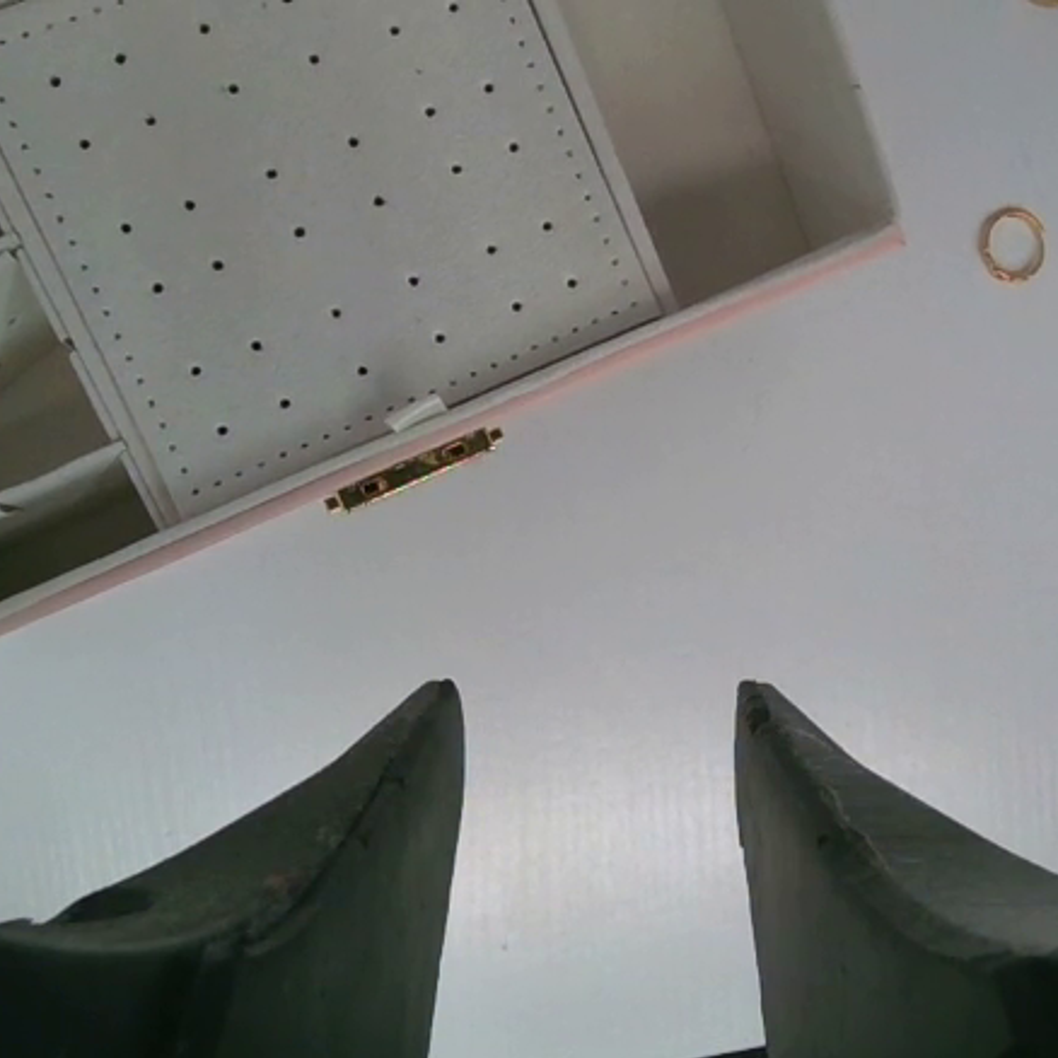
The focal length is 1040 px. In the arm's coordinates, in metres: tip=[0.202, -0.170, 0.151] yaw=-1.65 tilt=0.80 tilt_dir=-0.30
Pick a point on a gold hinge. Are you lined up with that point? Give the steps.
Gold hinge: pixel (399, 477)
Where the gripper would land if lowered straight down: (487, 597)
Gap right in the image ≈ -0.025 m
Gap up in the image ≈ 0.033 m
Image right, in the arm's axes = (cos(yaw), sin(yaw)) = (cos(-1.65), sin(-1.65)) = (-0.079, -0.997)
Image up, in the arm's axes = (-sin(yaw), cos(yaw)) = (0.997, -0.079)
Move = gap right · image right + gap up · image up = -0.025 · (-0.079, -0.997) + 0.033 · (0.997, -0.079) = (0.035, 0.022) m
New position = tip + move = (0.202, -0.170) + (0.035, 0.022) = (0.237, -0.148) m
Distance to move = √(0.035² + 0.022²) = 0.041 m
Lined up (within 0.02 m)? 0.041 ≥ 0.02, so no
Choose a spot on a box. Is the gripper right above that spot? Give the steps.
Box: pixel (78, 278)
Where the gripper would land if lowered straight down: (487, 597)
Gap right in the image ≈ -0.082 m
Gap up in the image ≈ 0.070 m
Image right, in the arm's axes = (cos(yaw), sin(yaw)) = (cos(-1.65), sin(-1.65)) = (-0.079, -0.997)
Image up, in the arm's axes = (-sin(yaw), cos(yaw)) = (0.997, -0.079)
Move = gap right · image right + gap up · image up = -0.082 · (-0.079, -0.997) + 0.070 · (0.997, -0.079) = (0.076, 0.076) m
New position = tip + move = (0.202, -0.170) + (0.076, 0.076) = (0.278, -0.094) m
Distance to move = √(0.076² + 0.076²) = 0.107 m
Lined up (within 0.02 m)? 0.107 ≥ 0.02, so no
